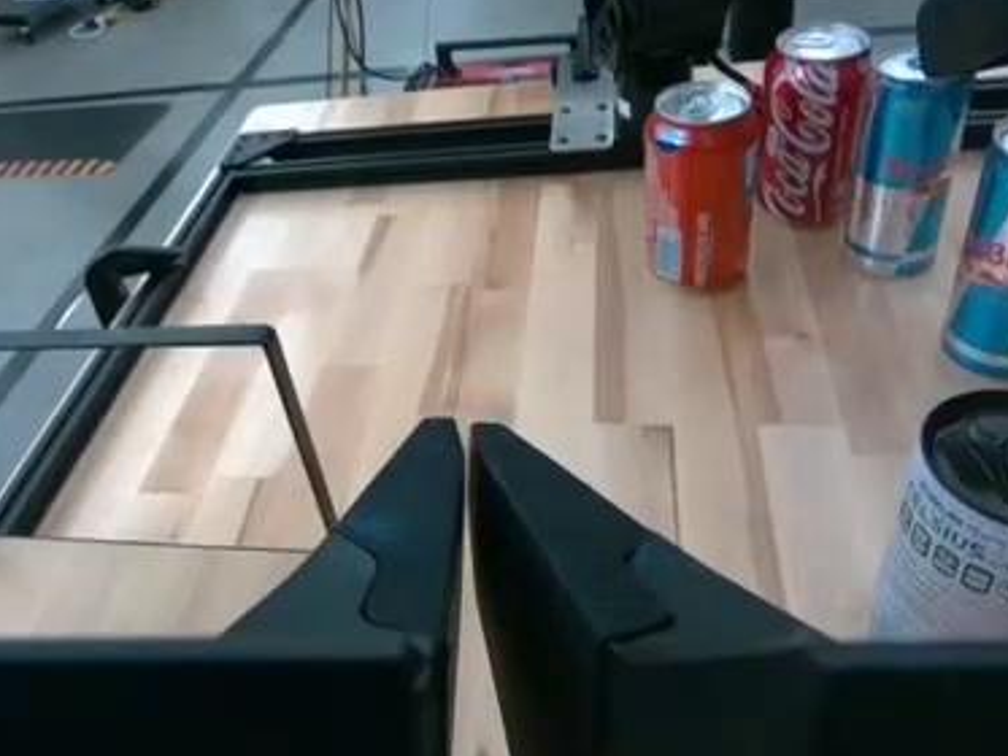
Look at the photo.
Prompt: Let me know whether the orange can seen at [703, 125] exceeds 10 cm in width.
Response: No.

Prompt: Give me the longest visible dimension of the orange can seen at [703, 125]. Tell me briefly.
Response: 12.7 cm, roughly.

Prompt: Could you estimate how far the blue-topped can seen at [906, 149] is from the camera? Tell me briefly.
Response: 49.4 cm.

